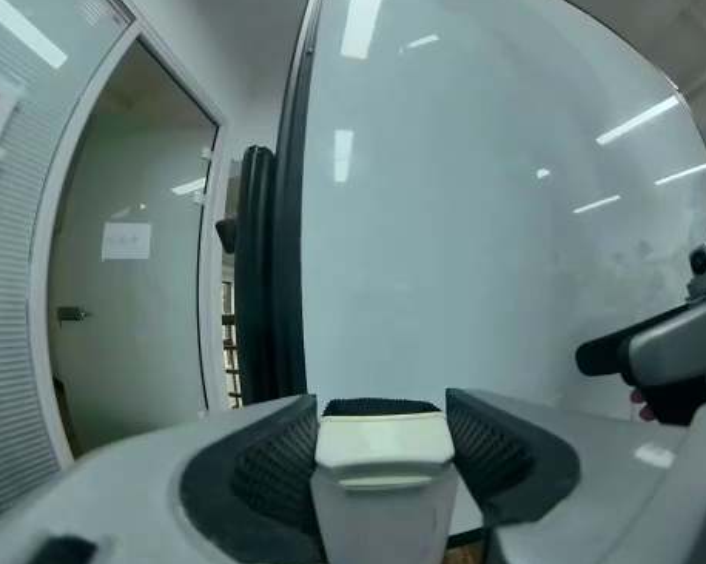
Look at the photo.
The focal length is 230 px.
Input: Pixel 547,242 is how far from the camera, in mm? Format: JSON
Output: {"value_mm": 149}
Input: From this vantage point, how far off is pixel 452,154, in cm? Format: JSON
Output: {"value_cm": 15.3}
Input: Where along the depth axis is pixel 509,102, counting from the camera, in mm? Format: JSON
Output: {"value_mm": 157}
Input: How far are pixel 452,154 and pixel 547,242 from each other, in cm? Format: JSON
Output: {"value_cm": 10.4}
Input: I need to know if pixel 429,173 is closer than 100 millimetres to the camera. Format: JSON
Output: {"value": false}
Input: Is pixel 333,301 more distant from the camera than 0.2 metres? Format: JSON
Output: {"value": false}
